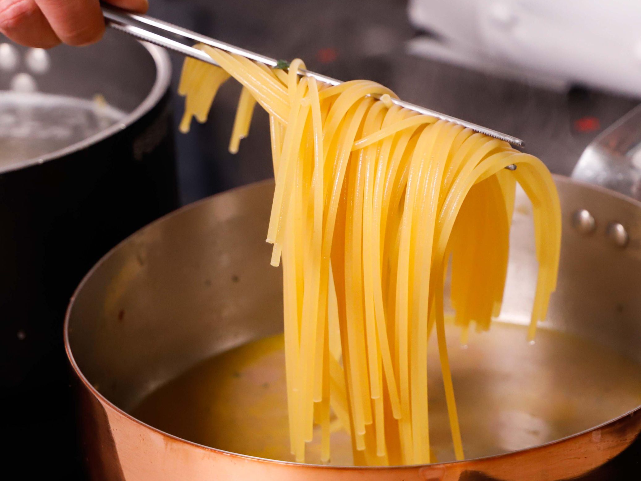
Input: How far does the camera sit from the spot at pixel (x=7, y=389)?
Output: 22.5 in.
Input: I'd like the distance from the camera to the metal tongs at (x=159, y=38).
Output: 20.4 in.
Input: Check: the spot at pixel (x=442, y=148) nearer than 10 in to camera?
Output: Nope.
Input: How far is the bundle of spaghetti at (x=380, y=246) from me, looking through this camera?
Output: 20.4 in.
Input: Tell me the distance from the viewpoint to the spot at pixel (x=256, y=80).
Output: 20.7 in.
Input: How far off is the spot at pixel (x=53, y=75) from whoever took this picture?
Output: 30.0 in.
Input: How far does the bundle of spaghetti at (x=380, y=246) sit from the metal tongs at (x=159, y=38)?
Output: 4.6 in.
